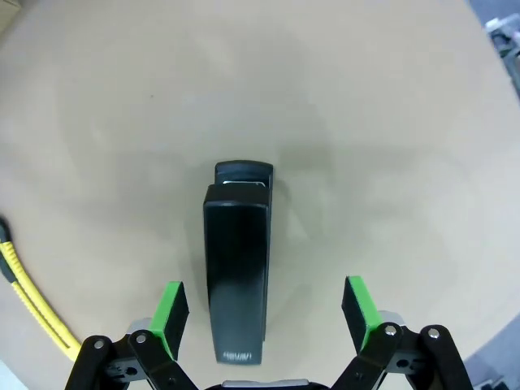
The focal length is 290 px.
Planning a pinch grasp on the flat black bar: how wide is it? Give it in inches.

1.1 inches

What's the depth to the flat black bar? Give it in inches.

4.9 inches

